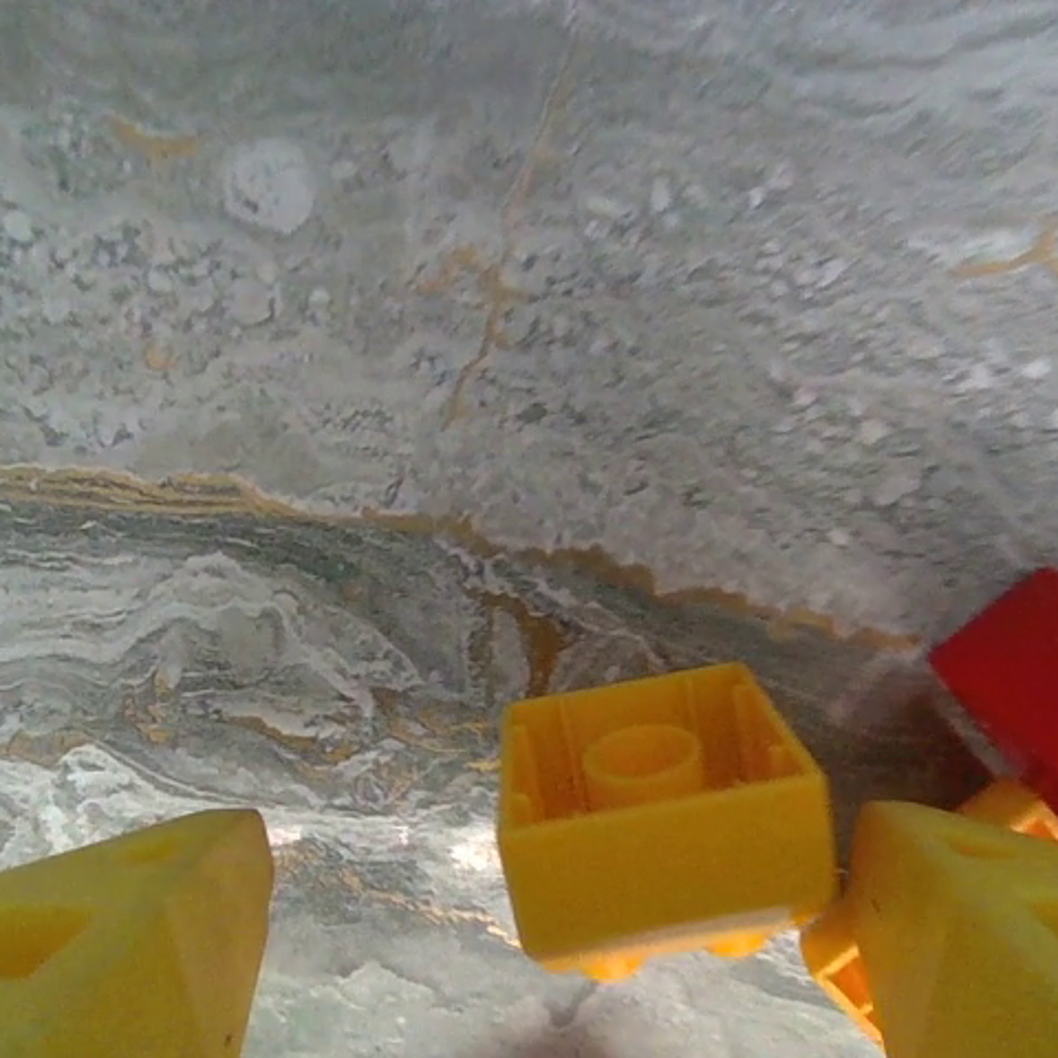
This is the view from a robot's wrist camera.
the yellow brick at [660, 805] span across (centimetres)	3.2
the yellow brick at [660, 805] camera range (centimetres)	8.3
